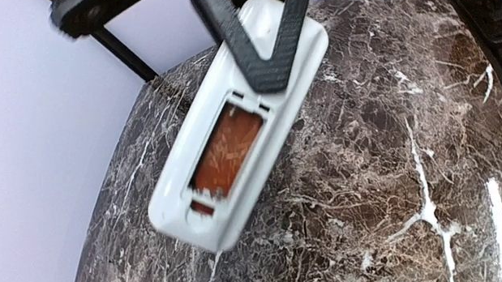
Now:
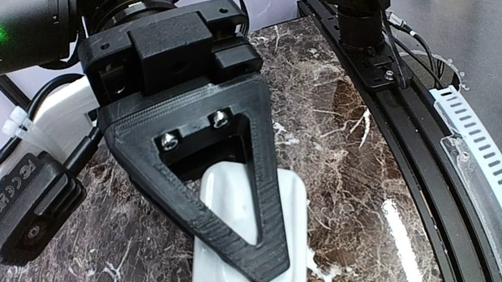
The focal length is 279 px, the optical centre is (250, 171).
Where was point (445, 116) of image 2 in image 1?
out of view
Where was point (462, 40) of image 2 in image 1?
out of view
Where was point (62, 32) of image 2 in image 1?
out of view
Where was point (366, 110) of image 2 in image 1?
[489, 65]
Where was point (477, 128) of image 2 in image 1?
out of view
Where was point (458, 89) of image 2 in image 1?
out of view
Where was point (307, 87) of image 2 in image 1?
[428, 39]
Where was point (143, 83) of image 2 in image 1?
moved
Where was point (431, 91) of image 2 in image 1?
out of view
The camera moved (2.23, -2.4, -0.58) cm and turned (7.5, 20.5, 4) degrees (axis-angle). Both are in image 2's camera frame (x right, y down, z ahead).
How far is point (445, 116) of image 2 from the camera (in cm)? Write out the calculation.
Same point in image 1: out of view, so can't triangulate
Depth by eye ≈ 26.2 cm
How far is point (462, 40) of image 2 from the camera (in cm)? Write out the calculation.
Same point in image 1: out of view, so can't triangulate
Depth by eye ≈ 31.4 cm
